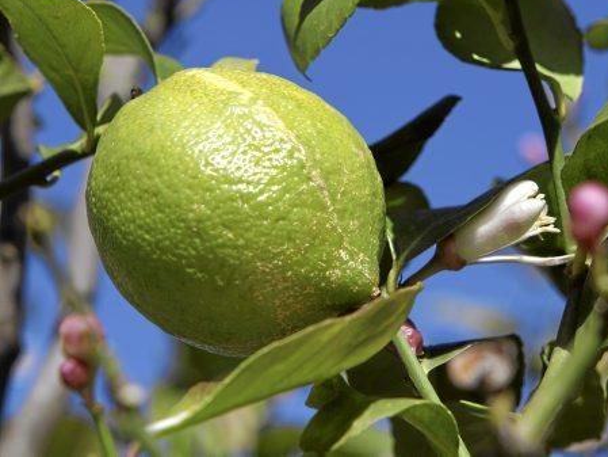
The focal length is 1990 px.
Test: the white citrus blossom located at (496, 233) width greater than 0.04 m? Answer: No.
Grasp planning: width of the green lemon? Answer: Approx. 0.067 m.
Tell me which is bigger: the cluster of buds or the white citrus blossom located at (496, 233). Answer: The white citrus blossom.
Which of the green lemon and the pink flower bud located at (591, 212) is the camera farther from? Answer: The green lemon.
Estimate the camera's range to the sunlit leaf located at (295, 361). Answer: Approx. 0.442 m.
